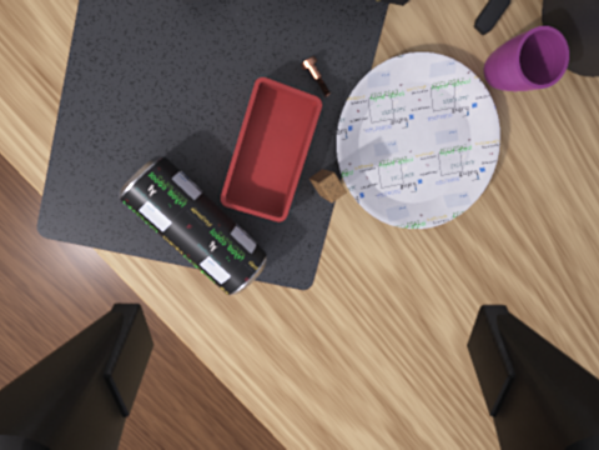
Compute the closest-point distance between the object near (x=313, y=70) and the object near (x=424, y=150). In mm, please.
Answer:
17
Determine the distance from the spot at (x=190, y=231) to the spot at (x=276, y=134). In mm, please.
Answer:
124
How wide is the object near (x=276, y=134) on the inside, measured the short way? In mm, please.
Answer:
55
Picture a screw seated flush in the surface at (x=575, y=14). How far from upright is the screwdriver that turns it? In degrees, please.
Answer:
89
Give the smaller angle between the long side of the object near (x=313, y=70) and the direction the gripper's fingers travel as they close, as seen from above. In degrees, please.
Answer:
57
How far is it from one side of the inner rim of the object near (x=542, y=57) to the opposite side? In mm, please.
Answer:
46
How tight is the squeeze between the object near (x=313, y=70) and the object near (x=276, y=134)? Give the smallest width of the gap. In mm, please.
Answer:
9
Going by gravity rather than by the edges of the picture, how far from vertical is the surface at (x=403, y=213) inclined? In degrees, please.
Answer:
61
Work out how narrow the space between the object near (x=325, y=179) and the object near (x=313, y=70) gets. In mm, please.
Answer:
68
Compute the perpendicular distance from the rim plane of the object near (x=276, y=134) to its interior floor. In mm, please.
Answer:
25
